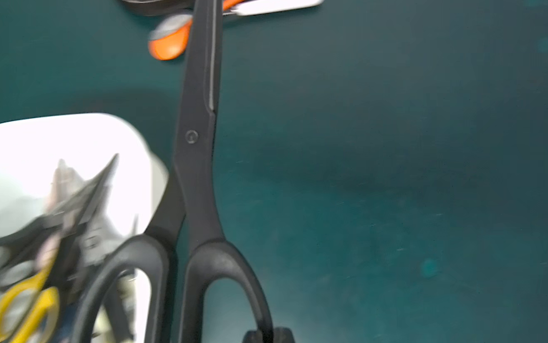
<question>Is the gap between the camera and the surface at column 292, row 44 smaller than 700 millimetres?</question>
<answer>yes</answer>
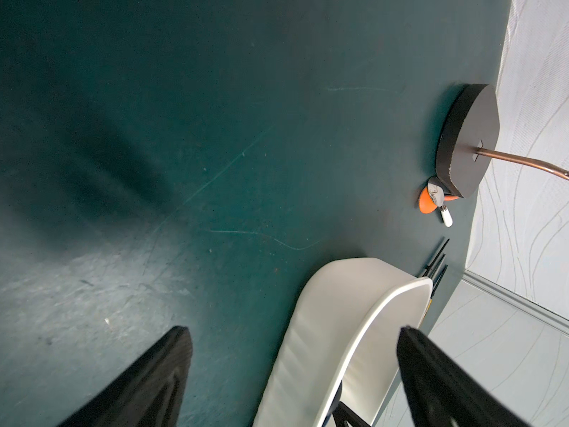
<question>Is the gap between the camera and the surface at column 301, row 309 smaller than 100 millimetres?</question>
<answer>no</answer>
